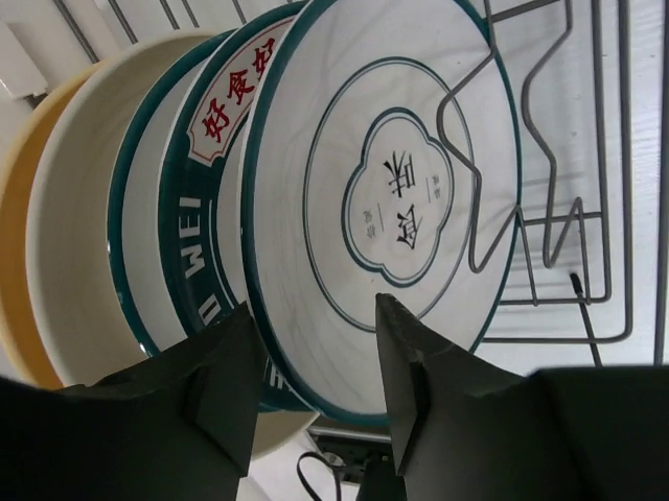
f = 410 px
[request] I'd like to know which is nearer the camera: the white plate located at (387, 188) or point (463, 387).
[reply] Point (463, 387)
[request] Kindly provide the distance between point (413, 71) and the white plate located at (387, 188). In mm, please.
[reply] About 48 mm
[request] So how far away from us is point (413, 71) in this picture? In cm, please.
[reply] About 16.5 cm
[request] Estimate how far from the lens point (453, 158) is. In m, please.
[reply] About 0.199 m
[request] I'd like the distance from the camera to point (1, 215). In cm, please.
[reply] About 13.3 cm
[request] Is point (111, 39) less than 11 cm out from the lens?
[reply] No
